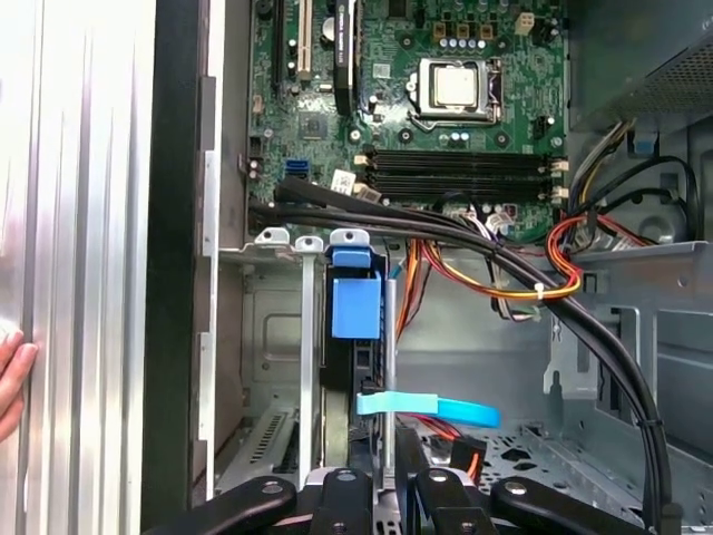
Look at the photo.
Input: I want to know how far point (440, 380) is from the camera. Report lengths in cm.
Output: 35 centimeters
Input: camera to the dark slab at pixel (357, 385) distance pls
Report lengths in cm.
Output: 20 centimeters
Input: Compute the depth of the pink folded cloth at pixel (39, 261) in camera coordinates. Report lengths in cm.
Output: The camera can't see the pink folded cloth from here.
